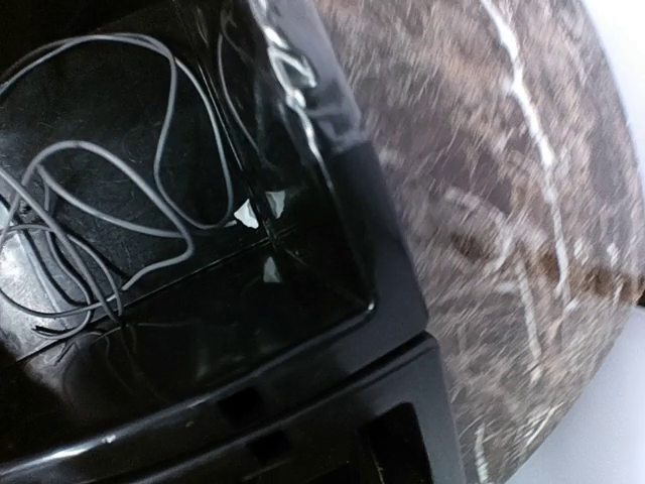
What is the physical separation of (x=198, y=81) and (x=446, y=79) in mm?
108

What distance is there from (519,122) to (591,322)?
0.183 metres

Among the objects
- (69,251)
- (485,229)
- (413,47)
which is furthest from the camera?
(485,229)

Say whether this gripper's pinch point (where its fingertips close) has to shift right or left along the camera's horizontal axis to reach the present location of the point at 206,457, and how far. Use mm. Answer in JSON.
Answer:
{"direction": "left", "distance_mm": 22}

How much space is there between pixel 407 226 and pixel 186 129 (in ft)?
0.316

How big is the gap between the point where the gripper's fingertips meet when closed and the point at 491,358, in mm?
133

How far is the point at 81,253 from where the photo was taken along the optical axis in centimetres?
10.4

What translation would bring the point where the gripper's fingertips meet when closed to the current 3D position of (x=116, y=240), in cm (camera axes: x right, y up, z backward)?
(-7.0, 5.3, -1.5)

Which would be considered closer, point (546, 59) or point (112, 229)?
point (112, 229)

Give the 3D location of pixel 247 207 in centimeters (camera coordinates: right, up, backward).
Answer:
(-2.3, 1.2, -11.8)

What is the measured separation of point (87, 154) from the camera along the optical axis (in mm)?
101

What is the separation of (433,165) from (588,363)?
252mm

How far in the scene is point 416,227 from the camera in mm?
145

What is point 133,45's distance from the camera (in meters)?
0.099

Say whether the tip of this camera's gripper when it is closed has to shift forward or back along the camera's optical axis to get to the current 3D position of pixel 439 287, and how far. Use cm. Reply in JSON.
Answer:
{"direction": "forward", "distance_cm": 6.1}

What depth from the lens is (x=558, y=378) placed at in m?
0.211

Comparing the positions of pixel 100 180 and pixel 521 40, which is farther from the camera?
pixel 521 40

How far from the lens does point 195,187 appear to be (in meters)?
0.113

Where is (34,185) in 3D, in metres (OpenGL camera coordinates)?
(-0.100, 0.021, -0.095)

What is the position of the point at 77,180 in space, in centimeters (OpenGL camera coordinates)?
(-8.3, 2.2, -10.1)

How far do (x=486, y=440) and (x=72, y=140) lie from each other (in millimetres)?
285

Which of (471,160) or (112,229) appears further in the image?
(471,160)

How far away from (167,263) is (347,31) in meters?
0.114

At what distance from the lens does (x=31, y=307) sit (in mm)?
101

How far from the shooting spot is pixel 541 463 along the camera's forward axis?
0.238 m

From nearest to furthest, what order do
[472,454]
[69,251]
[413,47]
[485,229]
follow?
1. [69,251]
2. [413,47]
3. [485,229]
4. [472,454]

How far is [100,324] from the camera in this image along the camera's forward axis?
0.357 feet
